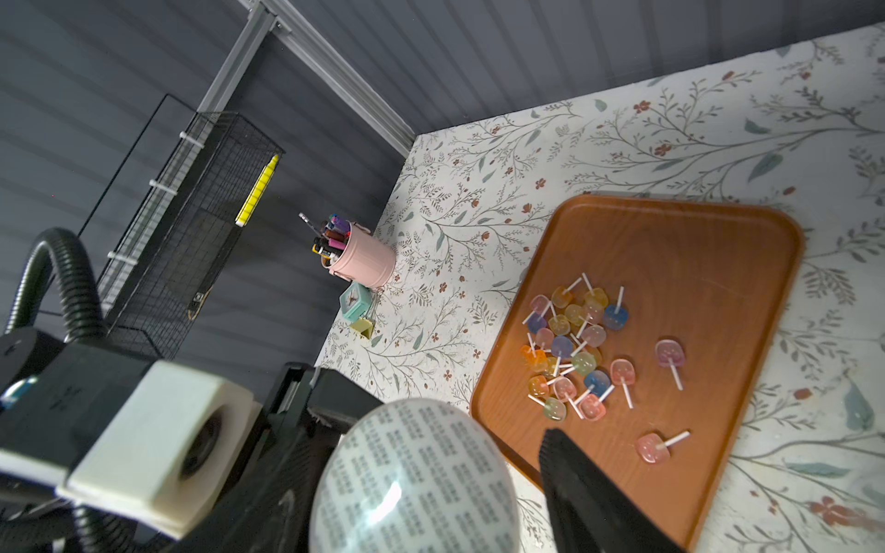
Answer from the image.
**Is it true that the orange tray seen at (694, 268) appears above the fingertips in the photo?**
Yes.

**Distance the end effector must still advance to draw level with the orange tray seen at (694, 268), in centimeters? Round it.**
About 20 cm along the axis.

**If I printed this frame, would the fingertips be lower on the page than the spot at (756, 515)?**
No.

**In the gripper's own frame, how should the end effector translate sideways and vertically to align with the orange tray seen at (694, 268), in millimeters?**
In the gripper's own frame, pointing the fingers straight at the orange tray seen at (694, 268) calls for a shift of 248 mm to the right and 40 mm down.

